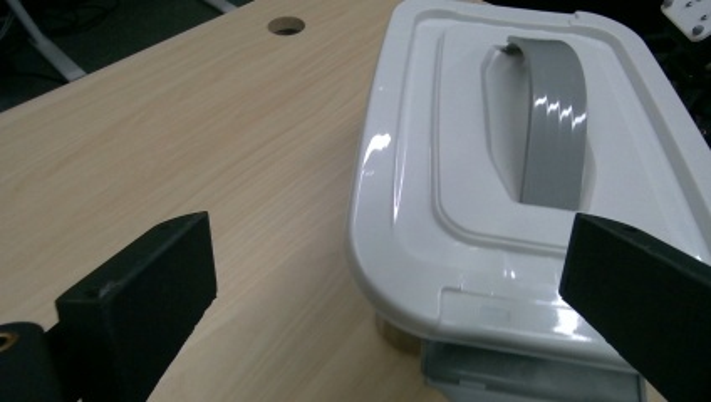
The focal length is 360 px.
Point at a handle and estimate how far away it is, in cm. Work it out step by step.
Pixel: (554, 126)
Opposite edges: (526, 126), (585, 121)
Apparent size = sqrt((585 - 526)^2 + (126 - 121)^2) = 59 px
Actual size ≈ 2.9 cm
Depth = focal length * actual size / apparent size = 360 * 2.9 / 59 = 17.7 cm
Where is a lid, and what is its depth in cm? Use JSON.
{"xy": [468, 218], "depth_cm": 15.3}
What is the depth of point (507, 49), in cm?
21.9
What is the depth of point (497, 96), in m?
0.199
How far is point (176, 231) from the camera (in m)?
0.076
